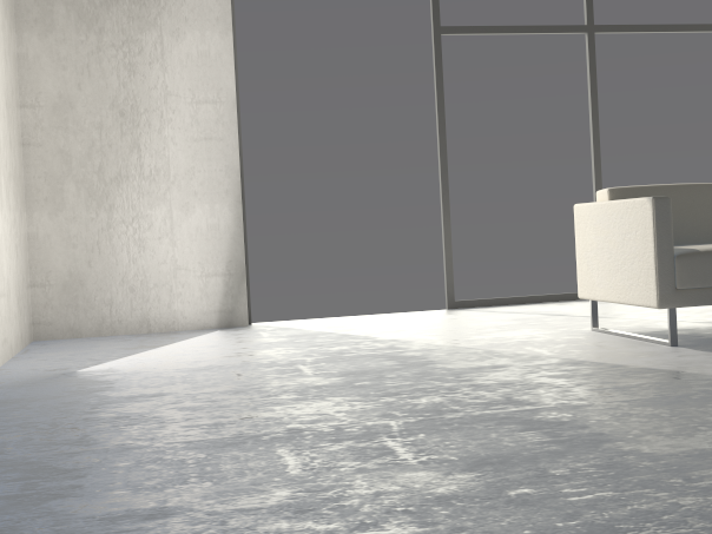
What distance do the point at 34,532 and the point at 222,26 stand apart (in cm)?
454

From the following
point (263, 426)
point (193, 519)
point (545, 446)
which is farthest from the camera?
point (263, 426)

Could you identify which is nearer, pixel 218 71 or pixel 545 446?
pixel 545 446

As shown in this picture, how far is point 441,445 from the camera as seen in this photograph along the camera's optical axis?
247 cm

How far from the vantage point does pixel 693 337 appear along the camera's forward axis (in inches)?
170

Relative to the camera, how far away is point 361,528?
181 centimetres

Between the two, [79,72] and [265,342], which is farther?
[79,72]

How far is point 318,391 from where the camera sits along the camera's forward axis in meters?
3.41

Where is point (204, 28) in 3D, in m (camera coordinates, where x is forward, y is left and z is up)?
(6.03, 0.87, 1.37)

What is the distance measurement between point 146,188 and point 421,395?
322 centimetres

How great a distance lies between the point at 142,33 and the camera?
5.97 metres

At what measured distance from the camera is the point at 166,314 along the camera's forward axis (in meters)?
6.03

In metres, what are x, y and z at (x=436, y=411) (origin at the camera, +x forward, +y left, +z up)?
(2.92, -0.23, -0.40)

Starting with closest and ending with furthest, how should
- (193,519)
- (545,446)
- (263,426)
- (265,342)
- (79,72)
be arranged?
(193,519), (545,446), (263,426), (265,342), (79,72)

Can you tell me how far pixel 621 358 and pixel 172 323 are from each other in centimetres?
302

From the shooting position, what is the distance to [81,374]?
14.0 ft

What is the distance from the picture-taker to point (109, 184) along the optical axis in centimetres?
596

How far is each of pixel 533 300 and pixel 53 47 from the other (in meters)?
3.25

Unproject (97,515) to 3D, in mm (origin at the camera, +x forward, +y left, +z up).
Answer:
(2011, 490, -471)

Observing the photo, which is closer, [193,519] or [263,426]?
[193,519]

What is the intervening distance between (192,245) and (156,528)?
4238mm

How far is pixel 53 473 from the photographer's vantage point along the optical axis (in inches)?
95.1

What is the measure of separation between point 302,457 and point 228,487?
28 cm
